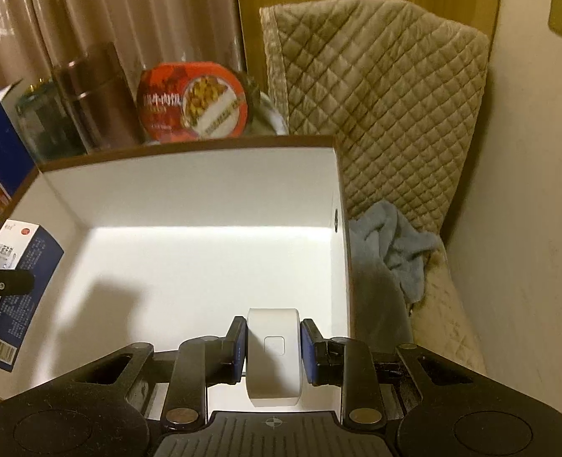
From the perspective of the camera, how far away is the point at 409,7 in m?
0.386

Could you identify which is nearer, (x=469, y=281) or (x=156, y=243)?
(x=156, y=243)

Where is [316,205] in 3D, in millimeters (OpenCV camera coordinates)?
(36, -23, 310)

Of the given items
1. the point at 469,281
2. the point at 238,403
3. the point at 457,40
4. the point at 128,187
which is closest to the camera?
the point at 238,403

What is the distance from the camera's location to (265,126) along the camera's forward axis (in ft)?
1.526

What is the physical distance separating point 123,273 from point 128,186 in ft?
0.320

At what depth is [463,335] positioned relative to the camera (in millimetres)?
553

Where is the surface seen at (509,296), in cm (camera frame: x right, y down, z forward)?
(50.7, 13.8, 54.6)

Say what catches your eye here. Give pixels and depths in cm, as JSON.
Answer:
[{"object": "crumpled light blue cloth", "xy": [393, 250], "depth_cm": 58.6}]

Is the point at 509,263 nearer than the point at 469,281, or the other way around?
the point at 509,263

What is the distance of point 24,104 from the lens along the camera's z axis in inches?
14.43

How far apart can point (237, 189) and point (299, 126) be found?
0.264 meters

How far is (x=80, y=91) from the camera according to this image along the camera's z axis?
0.367 meters

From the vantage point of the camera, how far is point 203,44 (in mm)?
1162

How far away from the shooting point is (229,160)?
0.896 feet

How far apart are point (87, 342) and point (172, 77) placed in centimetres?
37.2

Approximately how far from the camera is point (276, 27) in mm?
401

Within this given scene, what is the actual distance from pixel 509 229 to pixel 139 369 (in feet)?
2.314
